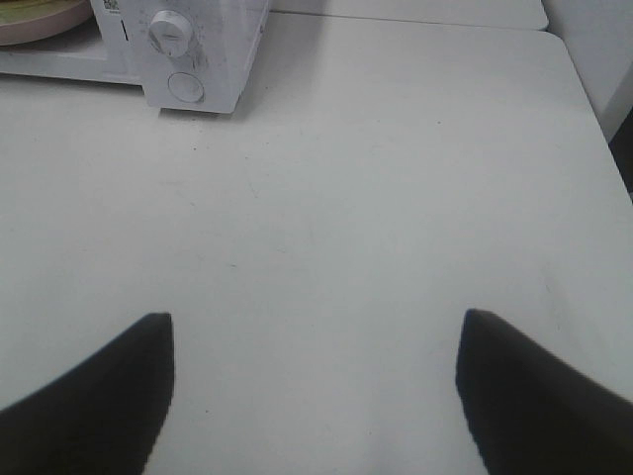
In end-effector coordinates, the vertical delta from the gripper's pointing axis to the round knob is 2.7 in up.
Aligning the claw with the white microwave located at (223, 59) in the gripper's frame takes 3.2 in left and 1.8 in up.
For the arm to point straight at the round button, its up/down shift in the gripper's own frame is 0.6 in up.
The horizontal offset in the image from the tool tip to the round knob is 4.8 in left.
The lateral correction needed for the round button is to the left.
The white microwave lies ahead of the gripper tips, along the gripper axis, by 15.6 in.
